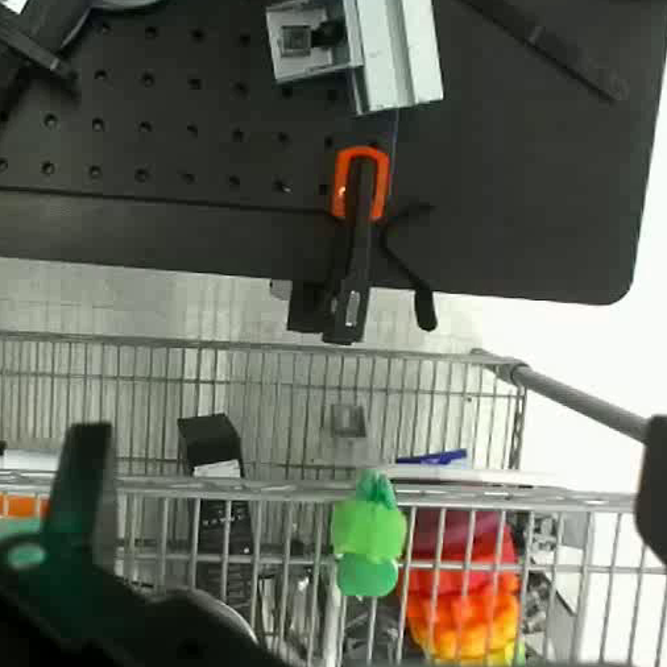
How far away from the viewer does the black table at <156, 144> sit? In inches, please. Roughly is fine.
21 inches
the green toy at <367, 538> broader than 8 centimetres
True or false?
false
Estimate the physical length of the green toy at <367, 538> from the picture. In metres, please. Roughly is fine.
0.08 metres
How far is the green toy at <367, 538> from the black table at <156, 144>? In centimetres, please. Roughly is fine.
27 centimetres
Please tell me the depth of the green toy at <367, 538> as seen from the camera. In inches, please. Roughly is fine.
23 inches
